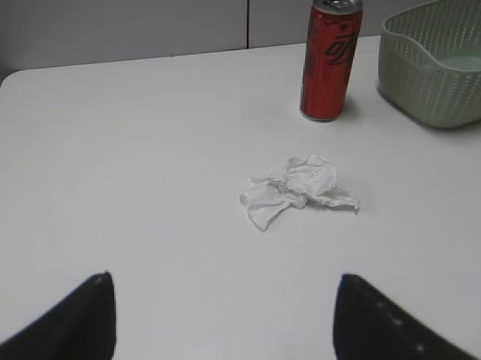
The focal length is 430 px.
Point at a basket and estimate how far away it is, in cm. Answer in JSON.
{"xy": [454, 26], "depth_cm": 59.1}
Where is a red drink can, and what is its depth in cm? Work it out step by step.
Position in the image: (336, 17)
Edge pixels: (306, 54), (352, 60)
Apparent size = √((352 - 306)² + (60 - 54)²) = 46 px
Physical size ≈ 5.2 cm
Depth = focal length · physical size / apparent size = 430 · 5.2 / 46 = 48.6 cm
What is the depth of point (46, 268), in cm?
41.0
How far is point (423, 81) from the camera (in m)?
0.489
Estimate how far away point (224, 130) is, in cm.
54.4
